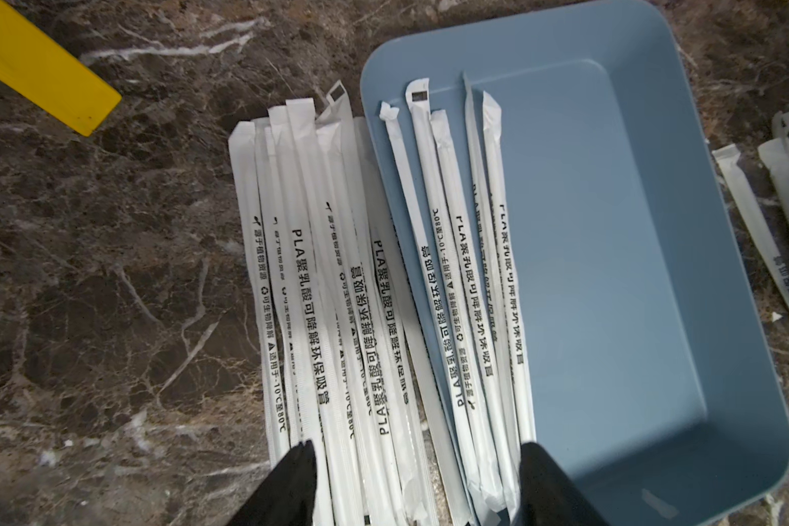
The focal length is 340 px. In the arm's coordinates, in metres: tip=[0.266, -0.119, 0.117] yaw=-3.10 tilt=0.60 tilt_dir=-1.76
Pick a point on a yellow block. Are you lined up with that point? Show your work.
Yellow block: pixel (72, 81)
Spot straight below the gripper: (383, 381)
Error right in the image ≈ -0.164 m
Error up in the image ≈ 0.149 m
Image right, in the arm's axes = (cos(yaw), sin(yaw)) = (cos(-3.10), sin(-3.10)) = (-0.999, -0.042)
Image up, in the arm's axes = (-sin(yaw), cos(yaw)) = (0.042, -0.999)
Move = error right × image right + error up × image up = -0.164 × (-0.999, -0.042) + 0.149 × (0.042, -0.999) = (0.170, -0.142) m
Goal = tip + move = (0.266, -0.119) + (0.170, -0.142) = (0.436, -0.261) m
Length of the move = √(0.170² + (-0.142)²) = 0.222 m
Lined up (within 0.02 m)? 0.222 ≥ 0.02, so no
